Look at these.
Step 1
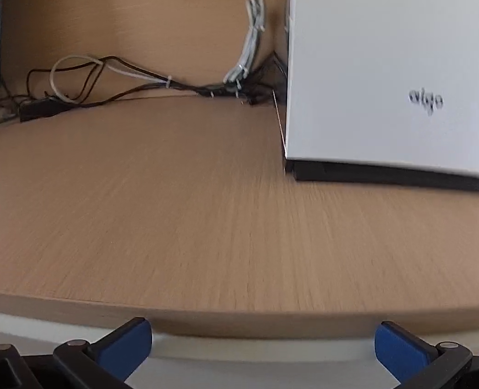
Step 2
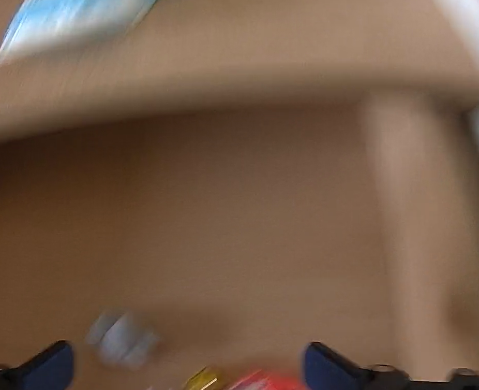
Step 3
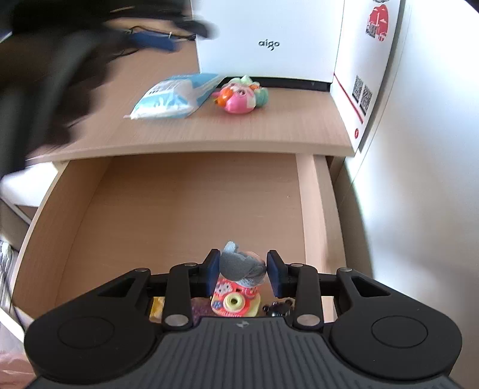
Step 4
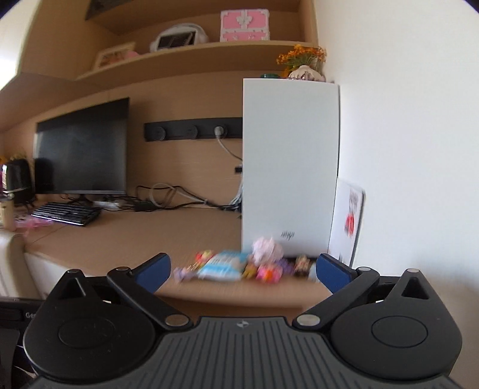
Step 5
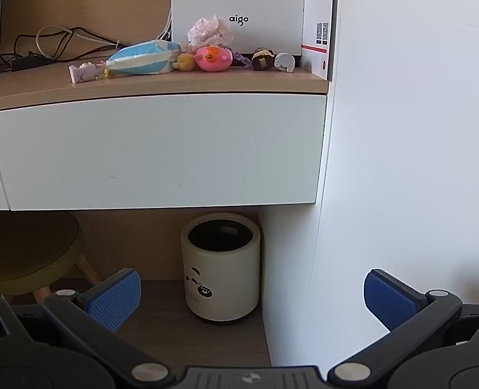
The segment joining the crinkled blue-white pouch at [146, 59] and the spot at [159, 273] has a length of 99 centimeters.
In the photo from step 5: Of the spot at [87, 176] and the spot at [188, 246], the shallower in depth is the spot at [87, 176].
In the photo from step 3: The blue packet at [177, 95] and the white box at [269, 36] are 15 centimeters apart.
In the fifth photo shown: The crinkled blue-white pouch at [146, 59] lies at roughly 42 centimeters from the camera.
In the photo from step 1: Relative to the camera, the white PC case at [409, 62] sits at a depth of 22 centimeters.
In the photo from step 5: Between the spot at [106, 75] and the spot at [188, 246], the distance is 64 centimeters.
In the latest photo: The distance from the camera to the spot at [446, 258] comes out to 20 centimeters.
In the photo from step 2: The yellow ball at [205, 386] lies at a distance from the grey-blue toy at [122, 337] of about 6 centimeters.
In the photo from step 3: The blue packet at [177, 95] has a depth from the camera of 24 centimeters.
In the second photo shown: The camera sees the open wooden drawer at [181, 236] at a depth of 25 centimeters.
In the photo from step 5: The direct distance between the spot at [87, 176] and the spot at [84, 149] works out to 4 centimeters.
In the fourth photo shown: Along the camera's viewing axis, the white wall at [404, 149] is 20 centimeters out.
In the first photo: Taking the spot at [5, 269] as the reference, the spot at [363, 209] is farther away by 7 centimeters.
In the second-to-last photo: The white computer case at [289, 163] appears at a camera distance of 47 centimeters.
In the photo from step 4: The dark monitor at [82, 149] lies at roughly 81 centimeters from the camera.
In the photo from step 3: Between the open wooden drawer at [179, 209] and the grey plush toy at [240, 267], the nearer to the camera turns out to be the grey plush toy.
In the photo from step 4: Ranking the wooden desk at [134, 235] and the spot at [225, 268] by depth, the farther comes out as the wooden desk at [134, 235].
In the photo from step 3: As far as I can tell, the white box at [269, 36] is 24 centimeters from the camera.
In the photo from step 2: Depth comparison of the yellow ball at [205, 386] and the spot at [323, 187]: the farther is the spot at [323, 187].
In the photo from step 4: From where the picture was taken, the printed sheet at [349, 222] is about 37 centimeters away.
